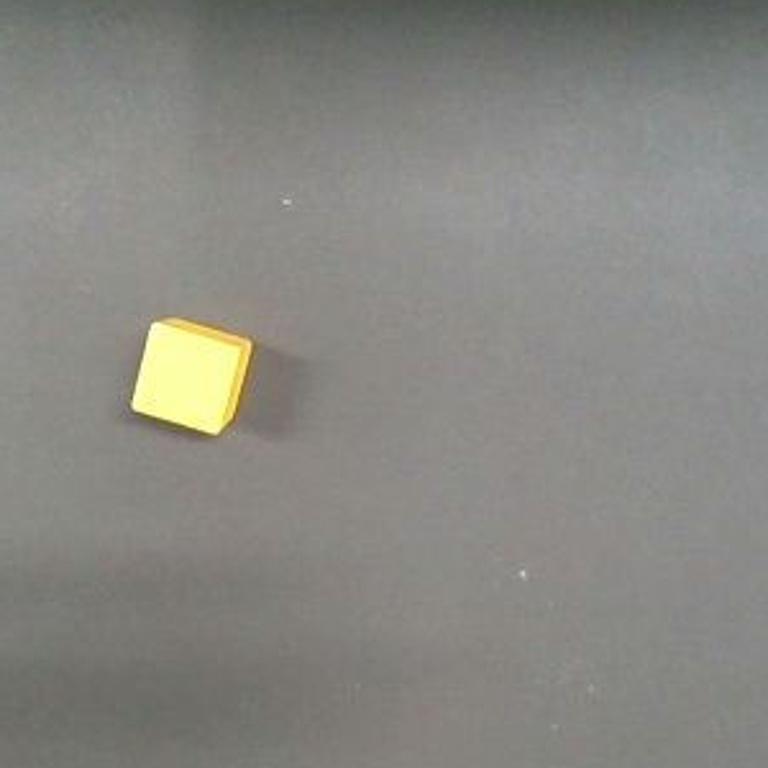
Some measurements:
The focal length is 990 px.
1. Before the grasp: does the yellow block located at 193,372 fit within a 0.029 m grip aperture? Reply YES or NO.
NO
